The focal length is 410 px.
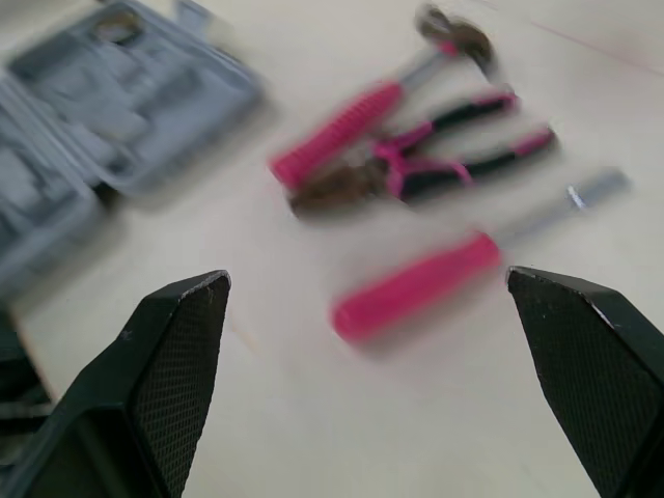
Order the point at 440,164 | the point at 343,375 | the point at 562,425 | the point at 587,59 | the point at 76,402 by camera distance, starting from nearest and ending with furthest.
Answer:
the point at 76,402 < the point at 562,425 < the point at 343,375 < the point at 440,164 < the point at 587,59

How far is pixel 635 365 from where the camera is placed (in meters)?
0.06

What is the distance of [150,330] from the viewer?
0.07 metres

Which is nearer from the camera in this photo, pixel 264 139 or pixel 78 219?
pixel 78 219

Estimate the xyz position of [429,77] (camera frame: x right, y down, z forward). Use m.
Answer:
(0.064, -0.113, 0.272)

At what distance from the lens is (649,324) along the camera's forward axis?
6.6cm

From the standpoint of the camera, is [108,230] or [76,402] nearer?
[76,402]

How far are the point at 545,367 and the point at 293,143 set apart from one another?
21.0 cm

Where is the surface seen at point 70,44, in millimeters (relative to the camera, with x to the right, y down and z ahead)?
(-219, -169, 338)

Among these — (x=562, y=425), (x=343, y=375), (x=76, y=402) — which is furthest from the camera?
(x=343, y=375)

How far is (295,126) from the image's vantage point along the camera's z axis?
26.8 centimetres

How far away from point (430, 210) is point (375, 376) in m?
0.09

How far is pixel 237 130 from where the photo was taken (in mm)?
269

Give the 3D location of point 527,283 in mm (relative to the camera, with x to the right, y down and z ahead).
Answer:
(44, 8, 91)

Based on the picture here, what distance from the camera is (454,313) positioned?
0.626 ft

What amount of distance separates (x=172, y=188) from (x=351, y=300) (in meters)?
0.14

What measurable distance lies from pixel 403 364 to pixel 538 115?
0.565 ft

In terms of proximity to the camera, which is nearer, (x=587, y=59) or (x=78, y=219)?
(x=78, y=219)

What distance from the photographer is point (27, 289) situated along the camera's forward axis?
0.23m

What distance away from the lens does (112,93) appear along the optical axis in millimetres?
301

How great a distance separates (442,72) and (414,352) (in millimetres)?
190

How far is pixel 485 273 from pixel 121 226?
0.684 feet

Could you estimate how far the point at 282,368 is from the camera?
0.19m
